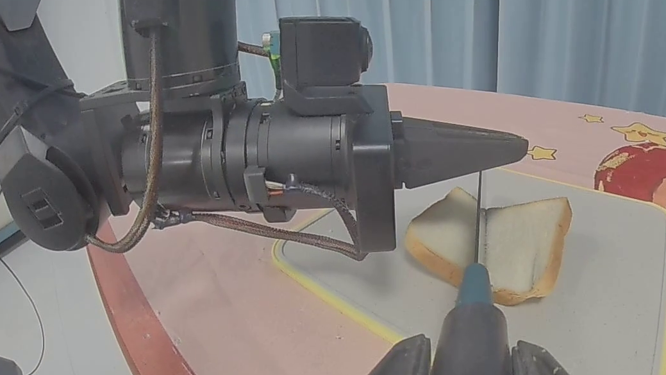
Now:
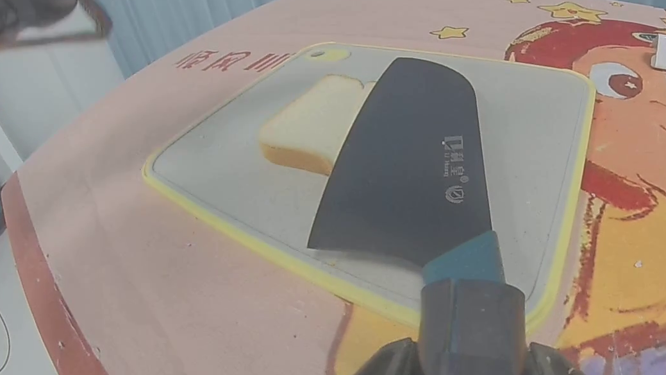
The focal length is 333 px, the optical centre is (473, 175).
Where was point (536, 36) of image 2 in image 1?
[617, 163]
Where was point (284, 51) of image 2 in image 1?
hidden
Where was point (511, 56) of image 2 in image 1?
[600, 185]
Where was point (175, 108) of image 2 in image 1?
hidden
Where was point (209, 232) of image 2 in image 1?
[358, 329]
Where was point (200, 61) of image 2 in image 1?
hidden
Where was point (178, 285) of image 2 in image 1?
out of view
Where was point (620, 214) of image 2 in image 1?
out of view
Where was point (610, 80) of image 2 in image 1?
out of view
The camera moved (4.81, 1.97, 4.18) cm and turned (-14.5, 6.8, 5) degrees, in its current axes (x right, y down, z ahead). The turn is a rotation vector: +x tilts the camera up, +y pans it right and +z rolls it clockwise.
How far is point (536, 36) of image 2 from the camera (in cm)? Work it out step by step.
In image 1: (617, 163)
Lens distortion: too large to triangulate
Depth ≈ 29.9 cm
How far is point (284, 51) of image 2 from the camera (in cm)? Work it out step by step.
In image 1: hidden, so can't triangulate
Depth ≈ 29.8 cm
